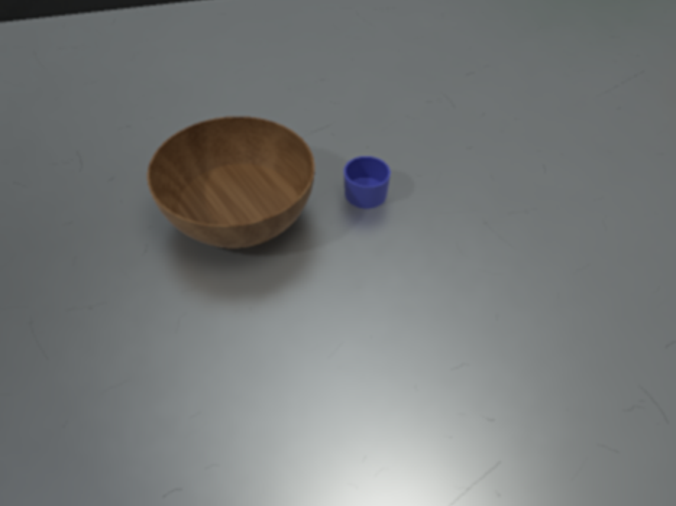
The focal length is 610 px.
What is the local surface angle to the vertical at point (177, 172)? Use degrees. 27 deg
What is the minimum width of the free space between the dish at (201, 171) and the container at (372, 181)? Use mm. 25 millimetres
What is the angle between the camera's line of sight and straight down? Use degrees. 41 deg
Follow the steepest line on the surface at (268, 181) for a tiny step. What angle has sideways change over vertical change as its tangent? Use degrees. 90 deg
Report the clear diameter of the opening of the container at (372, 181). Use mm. 31 millimetres
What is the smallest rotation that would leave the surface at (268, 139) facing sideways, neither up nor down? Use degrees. 16 deg
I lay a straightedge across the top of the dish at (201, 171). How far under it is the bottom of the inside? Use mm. 34 millimetres
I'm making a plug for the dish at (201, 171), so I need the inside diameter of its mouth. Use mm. 108 millimetres
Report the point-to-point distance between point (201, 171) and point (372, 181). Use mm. 127 millimetres
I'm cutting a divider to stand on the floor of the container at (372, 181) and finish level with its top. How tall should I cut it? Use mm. 19 millimetres
